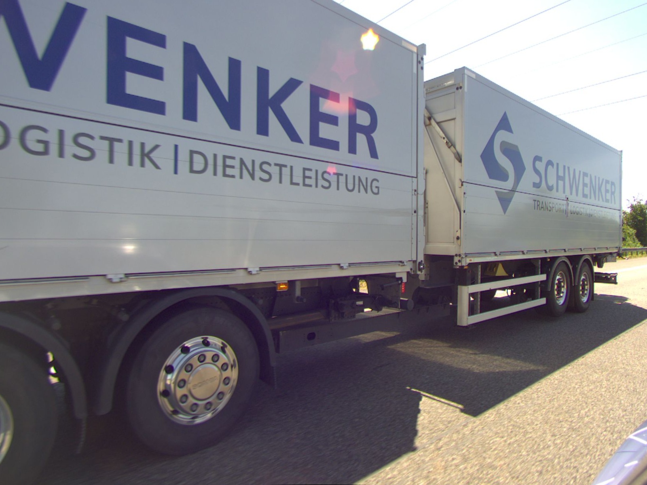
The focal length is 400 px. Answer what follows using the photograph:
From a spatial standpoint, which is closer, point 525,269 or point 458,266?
point 458,266

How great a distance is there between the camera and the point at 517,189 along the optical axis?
19.2ft

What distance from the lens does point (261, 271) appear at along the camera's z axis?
2.95 m

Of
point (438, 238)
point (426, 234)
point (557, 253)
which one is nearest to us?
point (438, 238)

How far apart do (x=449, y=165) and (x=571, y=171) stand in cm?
330

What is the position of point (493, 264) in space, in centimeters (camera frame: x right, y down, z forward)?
(250, 31, 592)

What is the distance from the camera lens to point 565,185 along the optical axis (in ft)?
23.7

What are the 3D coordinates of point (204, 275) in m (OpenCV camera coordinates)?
(-0.81, 0.22, 2.71)

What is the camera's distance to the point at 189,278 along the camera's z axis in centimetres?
258

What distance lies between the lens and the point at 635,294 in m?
10.7

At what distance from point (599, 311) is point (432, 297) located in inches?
156

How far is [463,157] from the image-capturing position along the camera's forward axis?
539cm

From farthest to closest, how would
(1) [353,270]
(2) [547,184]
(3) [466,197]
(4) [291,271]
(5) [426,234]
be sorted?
(2) [547,184] > (5) [426,234] > (3) [466,197] > (1) [353,270] > (4) [291,271]

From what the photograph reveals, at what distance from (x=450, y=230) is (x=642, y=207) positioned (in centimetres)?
5968

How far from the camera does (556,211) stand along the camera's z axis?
6779mm

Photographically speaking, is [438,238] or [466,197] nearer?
[438,238]

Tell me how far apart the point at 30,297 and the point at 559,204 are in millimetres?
7454

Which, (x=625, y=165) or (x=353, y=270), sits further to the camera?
(x=625, y=165)

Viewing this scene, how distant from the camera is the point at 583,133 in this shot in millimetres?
7760

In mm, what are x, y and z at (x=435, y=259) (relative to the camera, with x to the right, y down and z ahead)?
(1561, 225, 5622)

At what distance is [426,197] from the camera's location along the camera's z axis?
5.87m

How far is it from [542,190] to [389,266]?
399 cm

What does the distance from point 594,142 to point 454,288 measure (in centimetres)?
475
